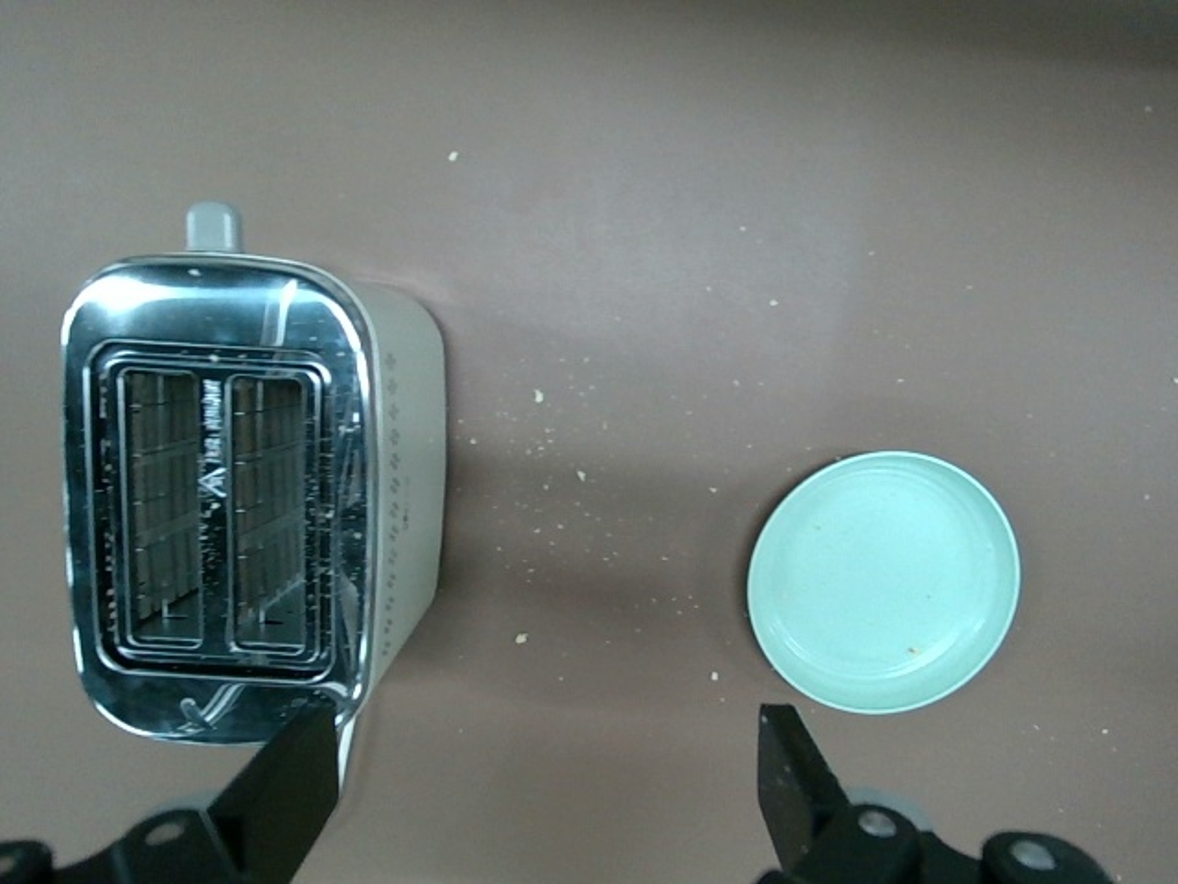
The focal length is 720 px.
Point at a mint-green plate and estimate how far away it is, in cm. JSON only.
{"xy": [886, 562], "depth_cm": 53.0}
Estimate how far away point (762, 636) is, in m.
0.52
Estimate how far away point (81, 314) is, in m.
0.33
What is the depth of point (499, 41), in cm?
48.5
